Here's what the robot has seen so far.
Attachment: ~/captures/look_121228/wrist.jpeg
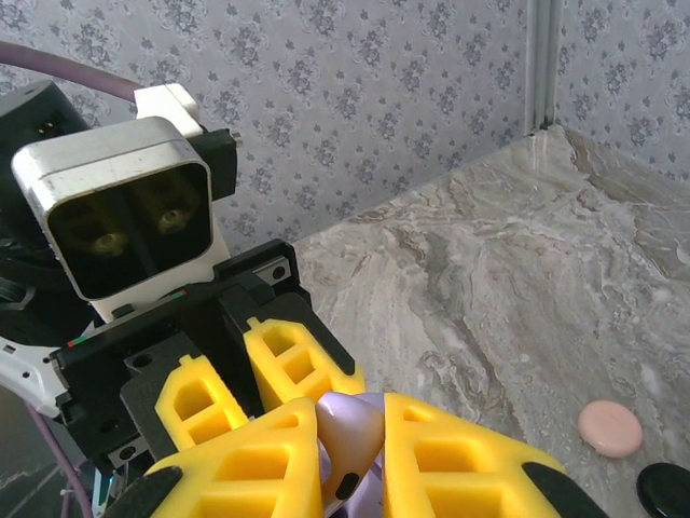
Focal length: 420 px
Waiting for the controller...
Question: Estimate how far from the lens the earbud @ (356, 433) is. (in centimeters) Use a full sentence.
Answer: The distance from the camera to the earbud @ (356, 433) is 8.5 cm.

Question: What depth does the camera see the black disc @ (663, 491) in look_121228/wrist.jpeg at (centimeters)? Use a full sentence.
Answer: The black disc @ (663, 491) in look_121228/wrist.jpeg lies at roughly 32.9 cm from the camera.

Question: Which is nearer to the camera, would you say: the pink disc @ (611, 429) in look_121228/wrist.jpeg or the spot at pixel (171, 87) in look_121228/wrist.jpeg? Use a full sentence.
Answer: Weighing the pink disc @ (611, 429) in look_121228/wrist.jpeg against the spot at pixel (171, 87) in look_121228/wrist.jpeg for camera distance, the nearer is the spot at pixel (171, 87) in look_121228/wrist.jpeg.

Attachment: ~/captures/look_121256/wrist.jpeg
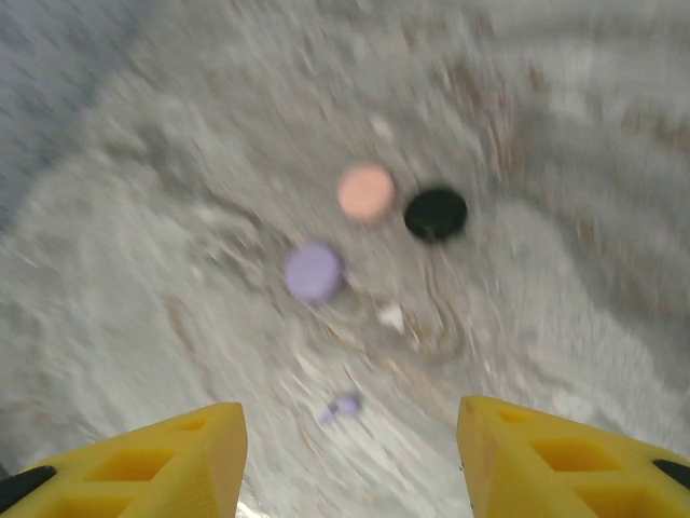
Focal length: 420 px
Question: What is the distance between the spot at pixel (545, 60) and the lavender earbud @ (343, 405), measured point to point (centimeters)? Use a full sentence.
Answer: distance from the spot at pixel (545, 60) to the lavender earbud @ (343, 405) is roughly 33.3 cm

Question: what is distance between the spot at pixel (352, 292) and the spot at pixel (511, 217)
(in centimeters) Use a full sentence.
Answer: Measured in 3D, the distance from the spot at pixel (352, 292) to the spot at pixel (511, 217) is 13.7 cm.

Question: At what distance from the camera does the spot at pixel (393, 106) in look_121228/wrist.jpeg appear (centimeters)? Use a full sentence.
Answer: The photo places the spot at pixel (393, 106) in look_121228/wrist.jpeg at a depth of 70.0 cm.

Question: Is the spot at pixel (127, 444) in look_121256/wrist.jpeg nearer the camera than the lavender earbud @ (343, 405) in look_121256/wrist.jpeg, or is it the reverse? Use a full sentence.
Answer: From the camera's viewpoint, the closer of the spot at pixel (127, 444) in look_121256/wrist.jpeg and the lavender earbud @ (343, 405) in look_121256/wrist.jpeg is the spot at pixel (127, 444) in look_121256/wrist.jpeg.

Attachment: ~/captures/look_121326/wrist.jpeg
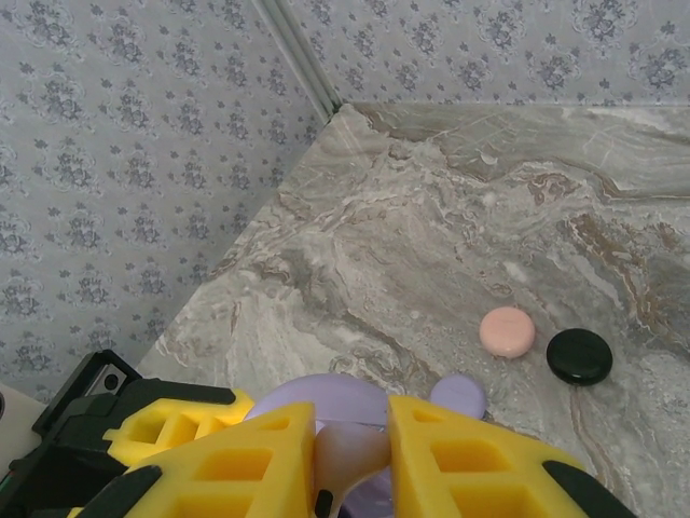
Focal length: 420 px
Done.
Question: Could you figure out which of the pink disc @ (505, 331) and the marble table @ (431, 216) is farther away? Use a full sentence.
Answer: Between the pink disc @ (505, 331) and the marble table @ (431, 216), the more distant from the lens is the marble table.

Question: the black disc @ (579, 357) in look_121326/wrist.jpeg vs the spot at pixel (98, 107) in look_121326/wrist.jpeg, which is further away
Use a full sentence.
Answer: Of the black disc @ (579, 357) in look_121326/wrist.jpeg and the spot at pixel (98, 107) in look_121326/wrist.jpeg, the camera is farther from the spot at pixel (98, 107) in look_121326/wrist.jpeg.

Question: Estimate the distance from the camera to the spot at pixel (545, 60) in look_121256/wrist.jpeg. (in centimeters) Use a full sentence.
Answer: The spot at pixel (545, 60) in look_121256/wrist.jpeg appears at a camera distance of 35.9 cm.

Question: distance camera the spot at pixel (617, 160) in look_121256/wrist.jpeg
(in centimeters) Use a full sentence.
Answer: The distance between the lens and the spot at pixel (617, 160) in look_121256/wrist.jpeg is 30.9 cm.

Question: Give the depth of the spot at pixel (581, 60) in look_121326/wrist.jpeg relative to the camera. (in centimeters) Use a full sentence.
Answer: The spot at pixel (581, 60) in look_121326/wrist.jpeg has a depth from the camera of 50.7 cm.

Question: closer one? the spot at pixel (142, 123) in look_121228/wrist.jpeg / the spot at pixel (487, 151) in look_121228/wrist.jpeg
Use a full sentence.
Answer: Of the spot at pixel (487, 151) in look_121228/wrist.jpeg and the spot at pixel (142, 123) in look_121228/wrist.jpeg, the one nearer the lens is the spot at pixel (142, 123) in look_121228/wrist.jpeg.

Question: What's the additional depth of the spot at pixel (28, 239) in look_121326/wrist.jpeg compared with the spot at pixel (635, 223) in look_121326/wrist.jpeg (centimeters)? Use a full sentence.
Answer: Subtracting the depth of the spot at pixel (635, 223) in look_121326/wrist.jpeg from that of the spot at pixel (28, 239) in look_121326/wrist.jpeg gives 13.1 cm.

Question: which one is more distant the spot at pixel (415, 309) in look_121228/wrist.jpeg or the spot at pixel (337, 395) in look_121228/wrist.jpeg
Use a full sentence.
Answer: For the spot at pixel (415, 309) in look_121228/wrist.jpeg versus the spot at pixel (337, 395) in look_121228/wrist.jpeg, the deeper object is the spot at pixel (415, 309) in look_121228/wrist.jpeg.

